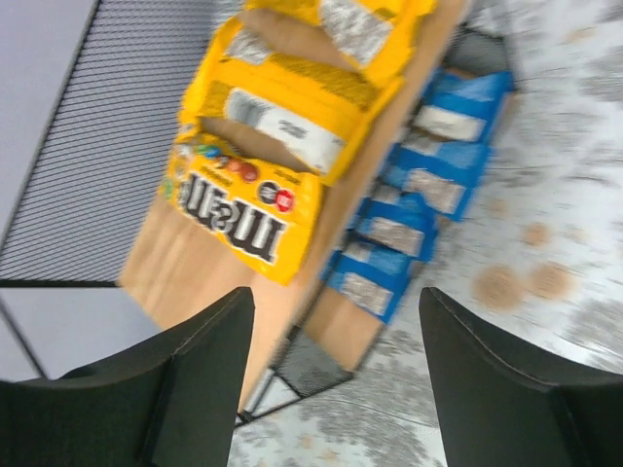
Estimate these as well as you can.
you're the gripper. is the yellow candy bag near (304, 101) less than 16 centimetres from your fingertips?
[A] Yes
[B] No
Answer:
A
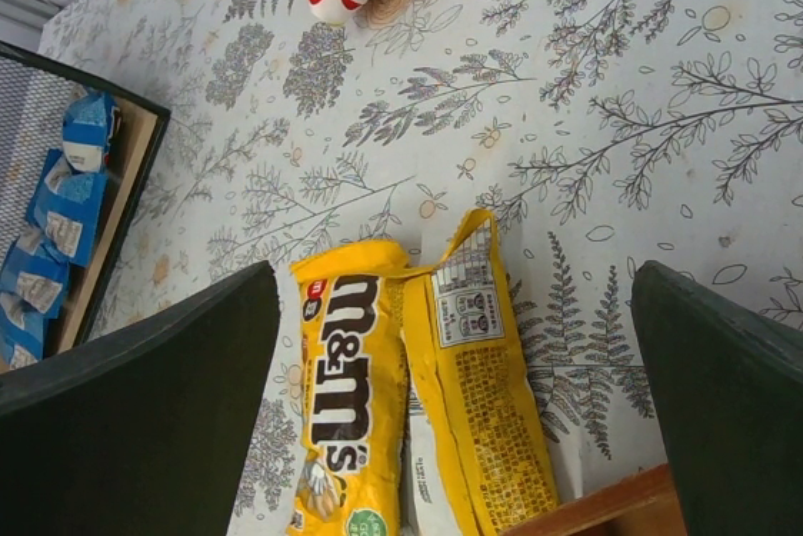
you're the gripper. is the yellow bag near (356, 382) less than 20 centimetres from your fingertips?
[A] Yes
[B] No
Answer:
A
